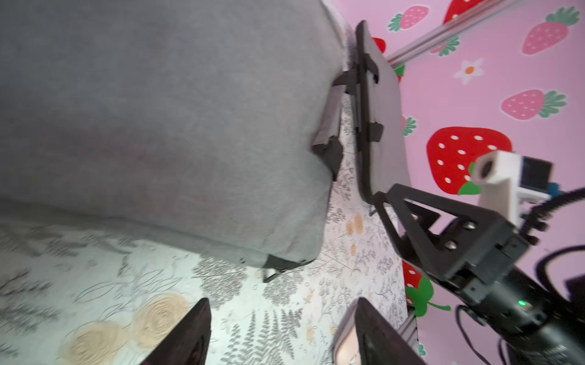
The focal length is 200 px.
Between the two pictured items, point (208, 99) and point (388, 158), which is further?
point (388, 158)

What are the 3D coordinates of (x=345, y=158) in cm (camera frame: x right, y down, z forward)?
(12.0, -5.7, 40.8)

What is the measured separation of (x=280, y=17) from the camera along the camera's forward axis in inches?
10.09

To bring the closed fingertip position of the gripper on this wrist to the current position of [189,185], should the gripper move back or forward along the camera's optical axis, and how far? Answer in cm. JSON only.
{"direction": "forward", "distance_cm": 6.2}

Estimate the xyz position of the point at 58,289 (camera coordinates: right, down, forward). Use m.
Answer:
(-0.139, 0.058, 0.124)

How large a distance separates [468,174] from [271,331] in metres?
0.60

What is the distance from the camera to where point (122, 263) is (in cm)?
14.7

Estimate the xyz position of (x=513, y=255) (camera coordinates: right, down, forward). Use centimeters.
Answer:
(16.8, 4.6, 14.9)

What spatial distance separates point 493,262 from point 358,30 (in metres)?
0.49

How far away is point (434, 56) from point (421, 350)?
0.80 m

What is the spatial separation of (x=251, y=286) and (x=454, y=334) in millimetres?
614

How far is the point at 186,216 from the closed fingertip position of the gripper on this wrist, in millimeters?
101

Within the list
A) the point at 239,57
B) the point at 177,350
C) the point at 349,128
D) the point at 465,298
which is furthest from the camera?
the point at 349,128

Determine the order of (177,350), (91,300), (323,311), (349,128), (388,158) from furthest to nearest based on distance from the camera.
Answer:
(388,158) > (349,128) > (323,311) > (91,300) > (177,350)

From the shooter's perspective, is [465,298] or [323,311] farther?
[323,311]

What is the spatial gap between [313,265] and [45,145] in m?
0.28

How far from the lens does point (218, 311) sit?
19.0 cm

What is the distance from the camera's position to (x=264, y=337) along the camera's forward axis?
0.22 m

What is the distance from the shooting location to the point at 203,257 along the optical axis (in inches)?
7.41

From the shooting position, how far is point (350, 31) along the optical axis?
1.680 feet

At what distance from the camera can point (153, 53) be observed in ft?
0.48

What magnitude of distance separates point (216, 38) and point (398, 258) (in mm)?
602

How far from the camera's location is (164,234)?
0.15 m

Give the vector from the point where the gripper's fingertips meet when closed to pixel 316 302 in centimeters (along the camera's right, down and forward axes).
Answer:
(4.3, 9.9, 19.2)

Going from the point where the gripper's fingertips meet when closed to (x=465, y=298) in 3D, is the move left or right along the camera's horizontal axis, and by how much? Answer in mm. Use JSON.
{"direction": "right", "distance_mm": 137}

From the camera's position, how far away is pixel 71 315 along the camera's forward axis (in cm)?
12.7

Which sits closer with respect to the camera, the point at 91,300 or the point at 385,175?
the point at 91,300
